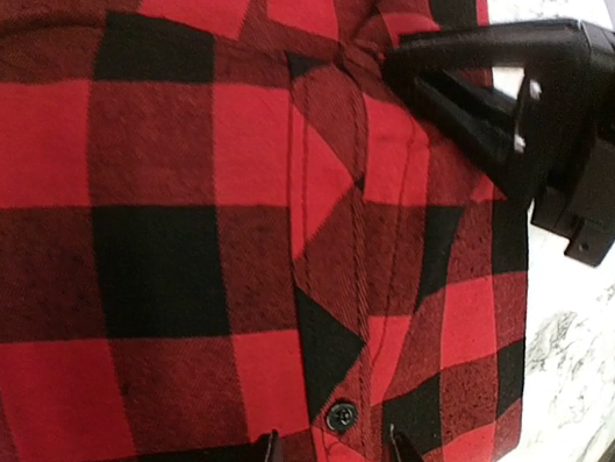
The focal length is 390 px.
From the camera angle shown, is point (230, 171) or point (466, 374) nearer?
point (230, 171)

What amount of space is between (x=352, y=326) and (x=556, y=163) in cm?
8.9

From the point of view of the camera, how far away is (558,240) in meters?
0.255

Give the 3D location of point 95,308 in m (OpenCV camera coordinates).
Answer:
(-0.062, 0.022, 0.102)

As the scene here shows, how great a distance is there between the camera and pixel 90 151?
102mm

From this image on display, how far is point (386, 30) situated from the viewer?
0.167 meters

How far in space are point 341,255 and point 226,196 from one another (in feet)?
0.135

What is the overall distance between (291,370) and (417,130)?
3.77 inches

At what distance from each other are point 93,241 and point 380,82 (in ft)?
0.390

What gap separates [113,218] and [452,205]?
0.118m

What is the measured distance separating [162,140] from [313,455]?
0.118 meters

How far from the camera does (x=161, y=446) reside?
0.106 meters

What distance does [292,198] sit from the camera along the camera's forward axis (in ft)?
0.397

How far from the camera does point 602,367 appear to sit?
29.9 centimetres

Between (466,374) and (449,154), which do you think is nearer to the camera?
(449,154)

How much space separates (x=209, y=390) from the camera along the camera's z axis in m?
0.112

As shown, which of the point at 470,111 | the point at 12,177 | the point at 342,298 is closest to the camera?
the point at 12,177

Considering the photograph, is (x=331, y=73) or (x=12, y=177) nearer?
(x=12, y=177)

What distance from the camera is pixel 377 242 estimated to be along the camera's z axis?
0.430 ft

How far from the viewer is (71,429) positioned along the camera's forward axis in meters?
0.094

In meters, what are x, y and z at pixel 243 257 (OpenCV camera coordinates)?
(-0.019, 0.008, 0.117)

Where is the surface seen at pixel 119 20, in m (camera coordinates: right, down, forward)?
(-0.063, -0.069, 0.107)

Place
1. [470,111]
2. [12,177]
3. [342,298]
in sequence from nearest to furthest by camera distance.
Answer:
[12,177] < [342,298] < [470,111]
